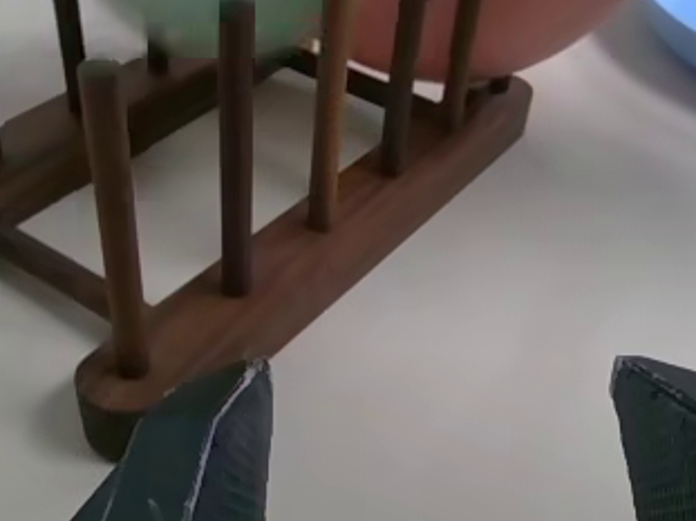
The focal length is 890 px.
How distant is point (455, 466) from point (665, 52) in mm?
255

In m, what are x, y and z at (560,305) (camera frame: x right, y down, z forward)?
(0.062, 0.013, 0.255)

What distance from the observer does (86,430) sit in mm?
202

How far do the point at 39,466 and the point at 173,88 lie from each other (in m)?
0.149

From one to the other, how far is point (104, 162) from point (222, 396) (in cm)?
9.9

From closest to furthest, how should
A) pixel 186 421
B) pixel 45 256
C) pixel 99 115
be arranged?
1. pixel 186 421
2. pixel 99 115
3. pixel 45 256

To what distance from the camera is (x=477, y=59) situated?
0.292 m

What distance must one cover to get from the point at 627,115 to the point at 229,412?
29.4 centimetres

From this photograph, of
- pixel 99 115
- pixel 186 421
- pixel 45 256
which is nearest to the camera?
pixel 186 421

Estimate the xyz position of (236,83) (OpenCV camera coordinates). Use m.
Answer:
(-0.023, -0.036, 0.182)

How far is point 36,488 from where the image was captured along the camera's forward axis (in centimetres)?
19.7

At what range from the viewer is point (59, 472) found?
0.201 meters

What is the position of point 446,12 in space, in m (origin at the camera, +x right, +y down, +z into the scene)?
(0.031, -0.078, 0.282)

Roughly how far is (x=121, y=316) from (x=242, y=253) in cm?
3.5

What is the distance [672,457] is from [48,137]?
231 mm

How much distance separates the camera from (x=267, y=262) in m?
0.229

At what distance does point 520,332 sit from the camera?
0.807 feet

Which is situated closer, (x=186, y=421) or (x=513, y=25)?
(x=186, y=421)

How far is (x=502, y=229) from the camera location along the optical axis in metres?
0.281

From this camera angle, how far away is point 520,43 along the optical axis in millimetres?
291

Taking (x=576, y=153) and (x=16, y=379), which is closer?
(x=16, y=379)

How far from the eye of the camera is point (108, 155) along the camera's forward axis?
6.77 inches

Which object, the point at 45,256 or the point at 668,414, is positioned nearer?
the point at 668,414
